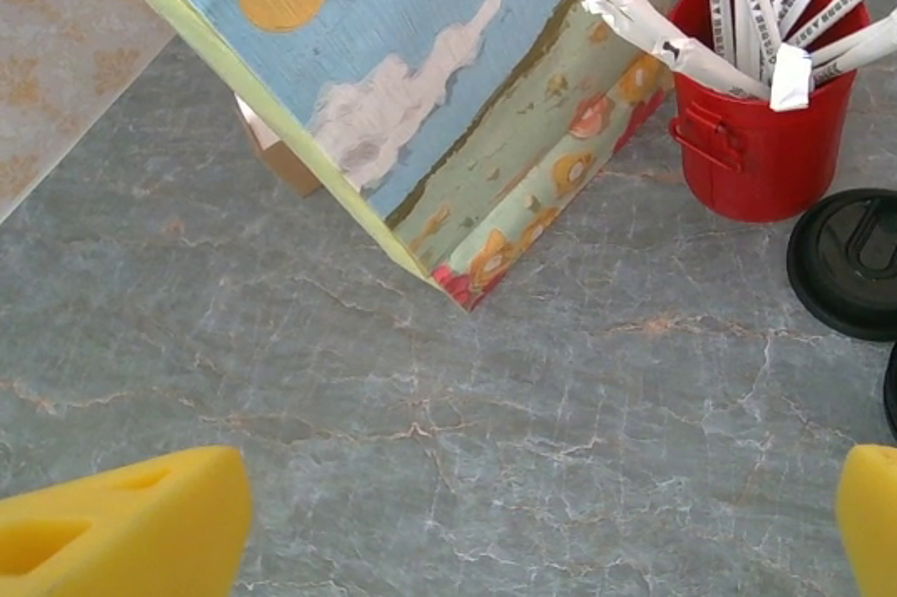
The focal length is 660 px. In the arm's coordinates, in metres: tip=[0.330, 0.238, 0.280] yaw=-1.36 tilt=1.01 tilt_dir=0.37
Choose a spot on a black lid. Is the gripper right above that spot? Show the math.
Black lid: pixel (874, 256)
Spot straight below the gripper: (679, 572)
Offset right in the image ≈ 0.120 m
Offset up in the image ≈ 0.146 m
Image right, in the arm's axes = (cos(yaw), sin(yaw)) = (cos(-1.36), sin(-1.36)) = (0.209, -0.978)
Image up, in the arm's axes = (-sin(yaw), cos(yaw)) = (0.978, 0.209)
Move = offset right × image right + offset up × image up = 0.120 × (0.209, -0.978) + 0.146 × (0.978, 0.209) = (0.168, -0.087) m
Goal = tip + move = (0.330, 0.238) + (0.168, -0.087) = (0.498, 0.151) m
Length of the move = √(0.168² + (-0.087)²) = 0.189 m
Lined up (within 0.02 m)? 0.189 ≥ 0.02, so no
